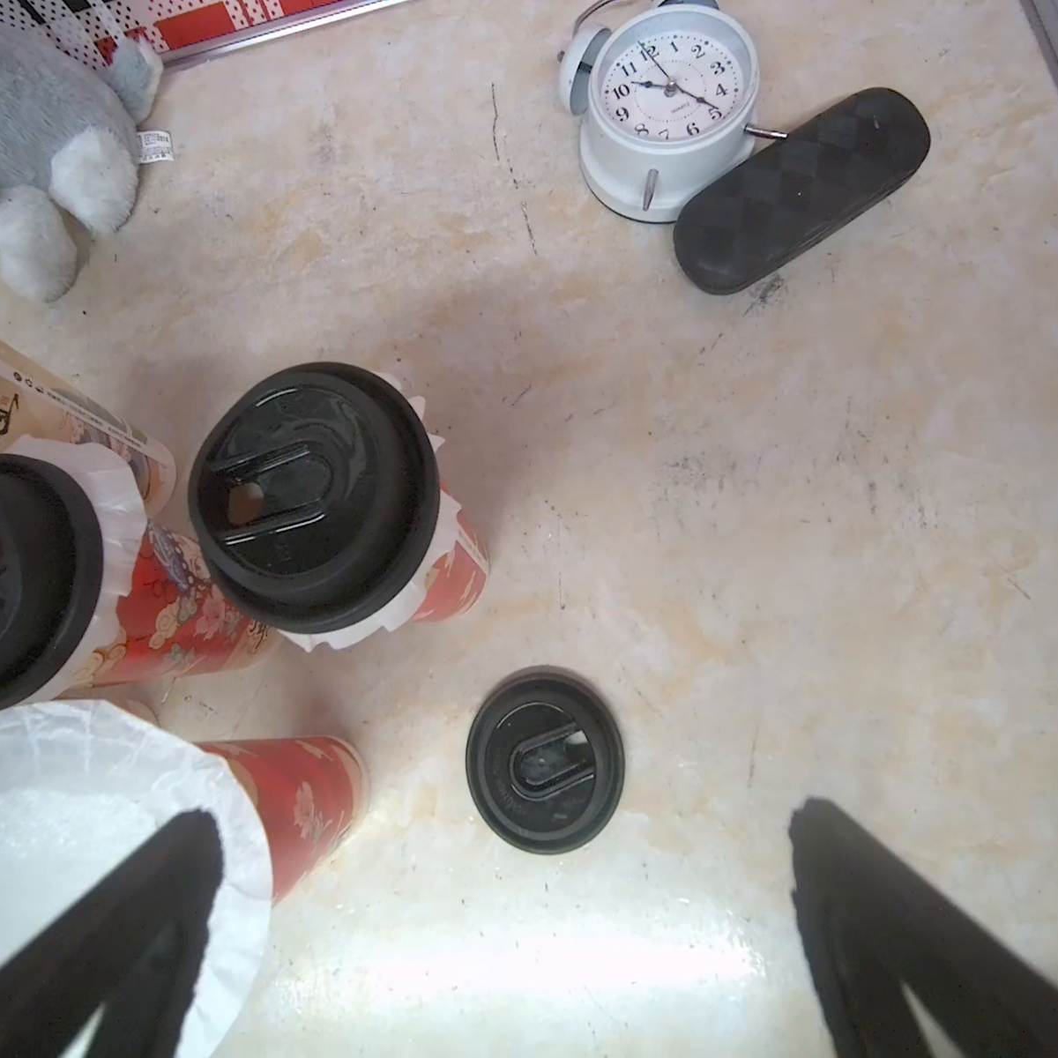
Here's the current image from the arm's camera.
Prompt: Which one is closer up, the white alarm clock at pixel (660,82) or the black plastic lid at pixel (542,758)?
Response: black plastic lid

Prompt: How wide does the black plastic lid at pixel (542,758) measure? (in cm) Digits only.
Response: 8.7

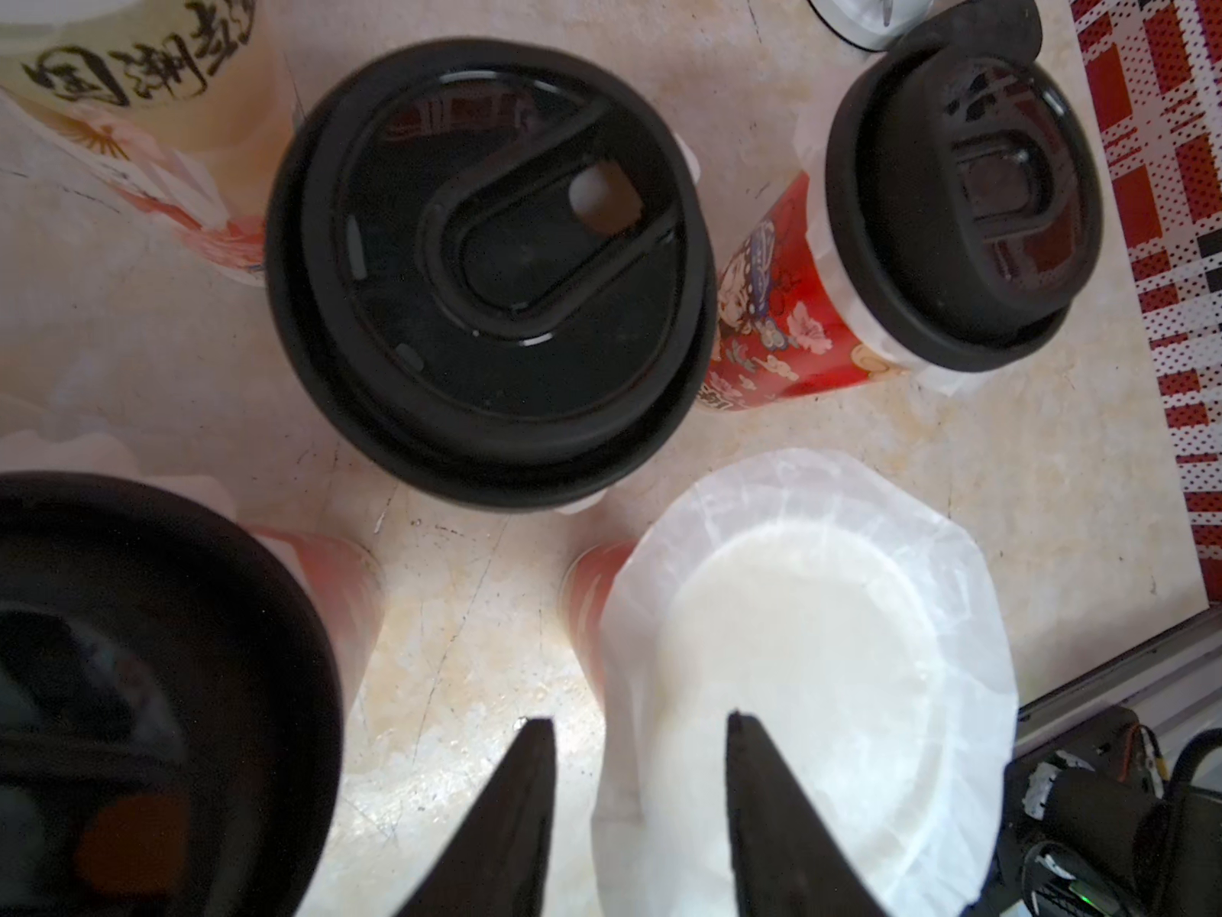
Prompt: How wide does the black lid at pixel (500,338) measure? (in cm) Digits only.
Response: 8.0

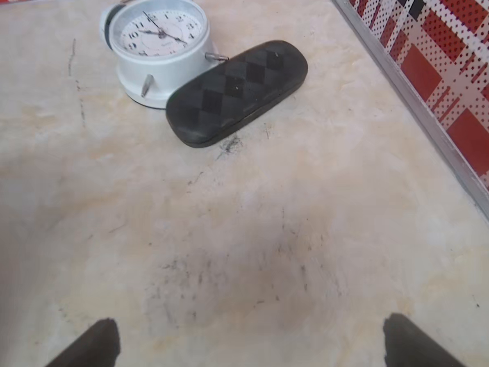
Prompt: How wide does the black case at pixel (246,85) measure? (in cm) Digits only.
Response: 6.5

